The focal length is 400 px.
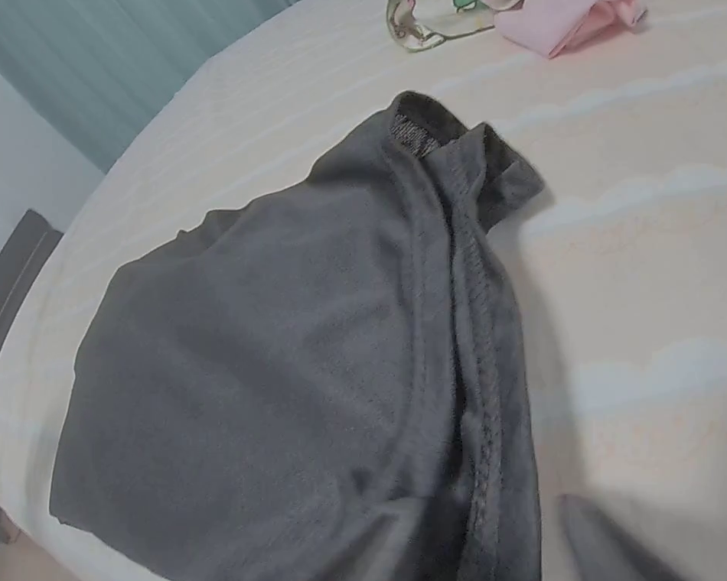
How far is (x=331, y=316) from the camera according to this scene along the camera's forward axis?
195mm

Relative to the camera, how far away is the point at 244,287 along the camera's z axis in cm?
23.8

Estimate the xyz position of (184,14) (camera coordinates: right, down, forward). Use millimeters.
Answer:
(-834, -1149, 1503)

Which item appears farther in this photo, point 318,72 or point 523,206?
point 318,72

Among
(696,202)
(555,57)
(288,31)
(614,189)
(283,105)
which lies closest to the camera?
(696,202)

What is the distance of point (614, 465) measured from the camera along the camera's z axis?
0.284 ft

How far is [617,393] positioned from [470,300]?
0.218 feet

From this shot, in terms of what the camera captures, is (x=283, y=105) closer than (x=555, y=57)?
No

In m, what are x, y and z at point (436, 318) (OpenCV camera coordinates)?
(0.028, 0.011, 0.155)

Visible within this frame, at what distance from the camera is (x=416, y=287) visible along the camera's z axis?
0.558ft

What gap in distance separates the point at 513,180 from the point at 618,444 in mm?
131

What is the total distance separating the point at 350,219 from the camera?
22.5 cm

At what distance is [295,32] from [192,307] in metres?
0.713

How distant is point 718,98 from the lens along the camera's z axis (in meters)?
0.126

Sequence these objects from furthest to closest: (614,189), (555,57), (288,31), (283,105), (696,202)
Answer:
(288,31) → (283,105) → (555,57) → (614,189) → (696,202)

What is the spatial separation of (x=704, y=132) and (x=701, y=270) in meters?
0.077

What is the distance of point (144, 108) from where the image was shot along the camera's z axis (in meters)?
1.934

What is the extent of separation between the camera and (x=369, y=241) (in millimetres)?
208

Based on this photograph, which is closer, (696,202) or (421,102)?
(696,202)

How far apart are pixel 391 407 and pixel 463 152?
12.8 cm

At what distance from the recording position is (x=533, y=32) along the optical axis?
0.713 ft

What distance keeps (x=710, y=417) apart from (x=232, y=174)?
0.401 m

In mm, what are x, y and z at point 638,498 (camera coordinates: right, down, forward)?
(68, 55, 78)
